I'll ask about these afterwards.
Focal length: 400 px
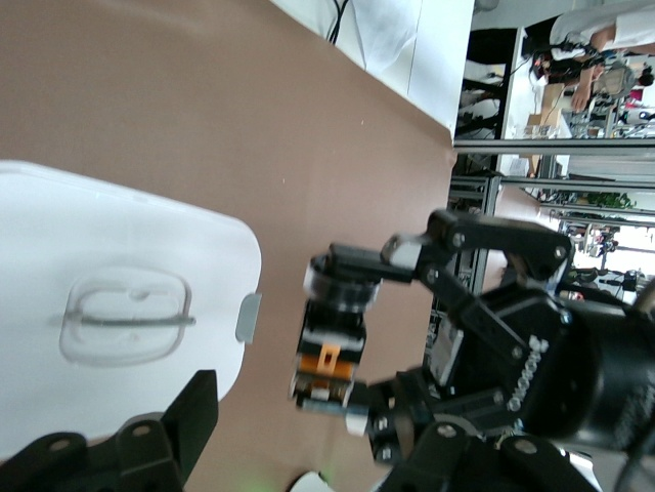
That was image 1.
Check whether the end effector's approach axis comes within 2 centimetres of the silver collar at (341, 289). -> no
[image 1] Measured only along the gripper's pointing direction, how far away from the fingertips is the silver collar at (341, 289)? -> around 2.5 centimetres
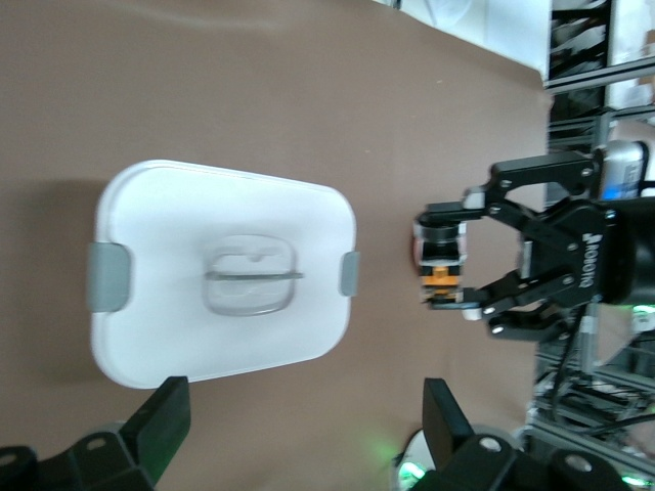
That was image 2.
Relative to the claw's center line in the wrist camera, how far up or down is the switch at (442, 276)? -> 2.5 centimetres up
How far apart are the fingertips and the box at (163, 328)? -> around 29.6 centimetres
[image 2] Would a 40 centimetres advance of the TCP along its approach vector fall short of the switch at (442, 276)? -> no
